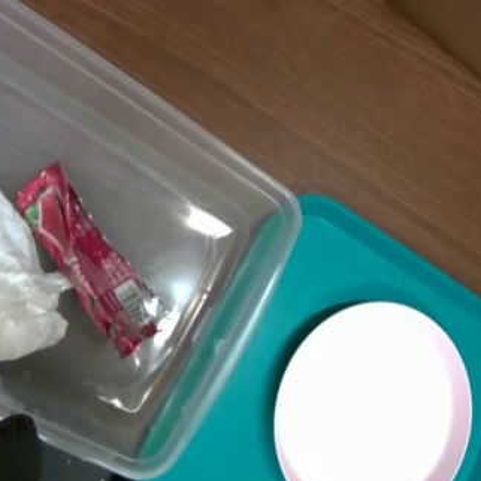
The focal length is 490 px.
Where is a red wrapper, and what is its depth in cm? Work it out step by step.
Location: (118, 300)
Edges: (32, 183), (146, 338)
Apparent span = sqrt((146 - 32)^2 + (338 - 183)^2) = 192 px
Real span: about 12.9 cm
Distance = focal length * real span / apparent span = 490 * 12.9 / 192 = 32.9 cm
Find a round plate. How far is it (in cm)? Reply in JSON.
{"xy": [374, 398], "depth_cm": 41.6}
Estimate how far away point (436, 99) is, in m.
0.47
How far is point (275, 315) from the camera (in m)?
0.39
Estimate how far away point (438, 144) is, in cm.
46.3
